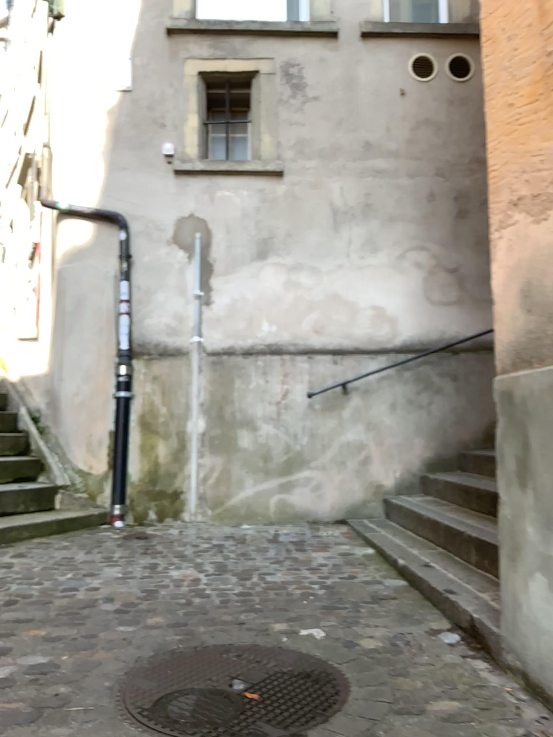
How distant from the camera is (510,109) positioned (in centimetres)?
203

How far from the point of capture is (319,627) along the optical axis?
2.40 meters

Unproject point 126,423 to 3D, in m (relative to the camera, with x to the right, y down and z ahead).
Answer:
(-1.17, 0.44, 4.78)

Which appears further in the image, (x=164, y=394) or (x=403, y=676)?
(x=164, y=394)

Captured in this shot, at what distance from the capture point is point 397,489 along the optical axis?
15.2 feet

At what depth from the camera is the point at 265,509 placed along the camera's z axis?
15.2ft

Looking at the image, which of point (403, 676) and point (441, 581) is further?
point (441, 581)

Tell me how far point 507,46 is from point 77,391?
385 cm

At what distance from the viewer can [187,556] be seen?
3502mm

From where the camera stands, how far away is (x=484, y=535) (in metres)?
3.07

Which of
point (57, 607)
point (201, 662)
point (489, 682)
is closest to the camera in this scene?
point (489, 682)

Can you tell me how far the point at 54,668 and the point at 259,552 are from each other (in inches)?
64.4

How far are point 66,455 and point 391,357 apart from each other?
2.65 meters

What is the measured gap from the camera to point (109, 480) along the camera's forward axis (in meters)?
4.64

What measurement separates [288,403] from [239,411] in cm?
39

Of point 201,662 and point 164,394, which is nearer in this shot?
point 201,662

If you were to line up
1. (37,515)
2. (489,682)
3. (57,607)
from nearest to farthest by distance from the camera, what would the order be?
(489,682) → (57,607) → (37,515)

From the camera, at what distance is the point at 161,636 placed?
2.32 m

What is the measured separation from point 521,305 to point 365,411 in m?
2.98

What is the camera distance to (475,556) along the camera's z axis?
2.97 meters

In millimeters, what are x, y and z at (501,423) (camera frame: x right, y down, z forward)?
(735, 187, 2037)

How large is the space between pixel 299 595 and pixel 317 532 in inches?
52.7

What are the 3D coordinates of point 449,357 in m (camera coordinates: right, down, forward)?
(1.38, -0.08, 4.97)
